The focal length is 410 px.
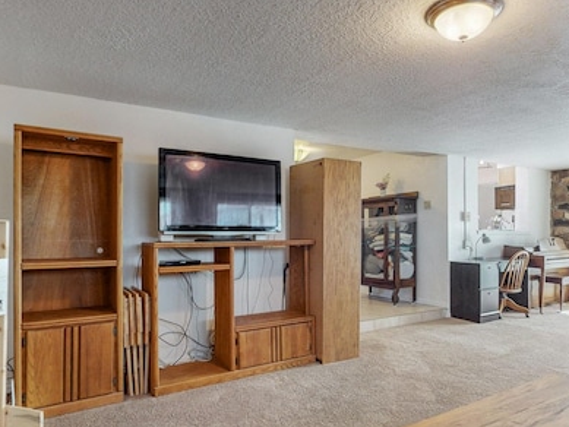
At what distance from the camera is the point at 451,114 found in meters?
3.46

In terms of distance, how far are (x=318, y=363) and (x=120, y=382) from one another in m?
1.52

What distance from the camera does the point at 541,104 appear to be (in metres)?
3.05

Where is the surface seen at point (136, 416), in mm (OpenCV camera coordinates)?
(-902, 1277, 2678)

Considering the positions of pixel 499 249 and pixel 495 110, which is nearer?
pixel 495 110

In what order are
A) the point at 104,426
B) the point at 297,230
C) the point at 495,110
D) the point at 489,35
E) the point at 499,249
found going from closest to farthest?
the point at 489,35
the point at 104,426
the point at 495,110
the point at 297,230
the point at 499,249

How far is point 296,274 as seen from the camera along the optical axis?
391cm

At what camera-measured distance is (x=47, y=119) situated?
10.8ft

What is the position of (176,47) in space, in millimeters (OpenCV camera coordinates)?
(-569, -905, 2415)

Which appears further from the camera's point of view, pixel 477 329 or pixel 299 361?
pixel 477 329

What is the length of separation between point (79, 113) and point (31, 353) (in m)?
1.72

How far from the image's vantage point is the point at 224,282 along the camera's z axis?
11.2ft

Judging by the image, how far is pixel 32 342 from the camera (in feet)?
8.96

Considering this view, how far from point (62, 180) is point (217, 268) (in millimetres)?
1257

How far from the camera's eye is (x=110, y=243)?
3204 mm

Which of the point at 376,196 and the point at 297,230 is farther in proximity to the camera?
the point at 376,196

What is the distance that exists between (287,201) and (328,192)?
655mm

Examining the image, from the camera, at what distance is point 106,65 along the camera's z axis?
2.71 metres

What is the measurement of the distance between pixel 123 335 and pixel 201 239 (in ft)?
3.18

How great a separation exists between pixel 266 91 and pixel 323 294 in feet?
5.58

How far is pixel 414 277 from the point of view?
5.65m

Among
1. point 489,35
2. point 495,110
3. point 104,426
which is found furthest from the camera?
point 495,110

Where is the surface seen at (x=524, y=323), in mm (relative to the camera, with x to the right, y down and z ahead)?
(2941, 1353, 4574)
